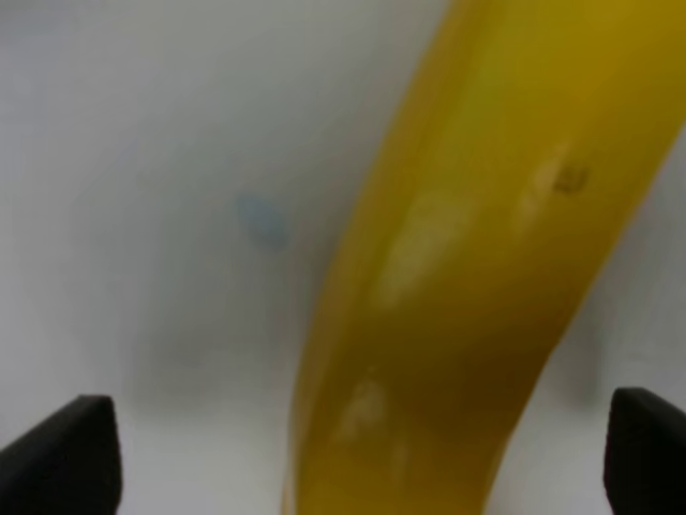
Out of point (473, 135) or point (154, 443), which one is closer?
point (473, 135)

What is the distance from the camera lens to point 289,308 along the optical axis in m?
0.12

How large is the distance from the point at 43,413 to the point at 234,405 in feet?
0.13

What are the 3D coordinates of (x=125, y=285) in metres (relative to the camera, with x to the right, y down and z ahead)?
(-0.040, 0.004, 0.122)

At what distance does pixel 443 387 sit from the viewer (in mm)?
109

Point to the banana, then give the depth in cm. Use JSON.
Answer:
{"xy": [472, 269], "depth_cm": 10.2}

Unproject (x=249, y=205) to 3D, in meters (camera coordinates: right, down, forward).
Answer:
(-0.016, -0.010, 0.116)

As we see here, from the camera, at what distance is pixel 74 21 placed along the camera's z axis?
0.341 feet

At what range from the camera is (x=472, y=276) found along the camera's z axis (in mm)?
102

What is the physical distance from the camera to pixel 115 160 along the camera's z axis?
4.43 inches

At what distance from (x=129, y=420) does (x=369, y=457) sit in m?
0.05

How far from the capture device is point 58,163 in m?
0.11

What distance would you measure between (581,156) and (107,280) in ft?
0.28

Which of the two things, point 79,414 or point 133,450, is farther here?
point 133,450

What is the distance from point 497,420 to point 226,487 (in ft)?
0.21

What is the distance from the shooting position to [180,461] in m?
0.14

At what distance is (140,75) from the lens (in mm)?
107
